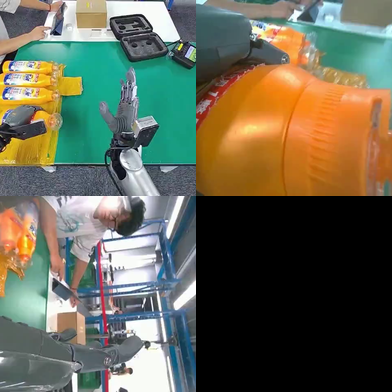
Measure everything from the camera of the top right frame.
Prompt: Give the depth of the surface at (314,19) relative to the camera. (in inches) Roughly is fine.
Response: About 28 in.

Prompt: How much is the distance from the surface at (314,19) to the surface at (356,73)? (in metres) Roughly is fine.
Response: It comes to 0.40 m.

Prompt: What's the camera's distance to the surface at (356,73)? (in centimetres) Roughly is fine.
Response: Somewhere near 42 cm.

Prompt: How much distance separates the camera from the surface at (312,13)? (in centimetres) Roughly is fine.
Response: 74 cm.

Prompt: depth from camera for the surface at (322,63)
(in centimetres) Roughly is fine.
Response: About 45 cm.

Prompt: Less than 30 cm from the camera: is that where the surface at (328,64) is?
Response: nope

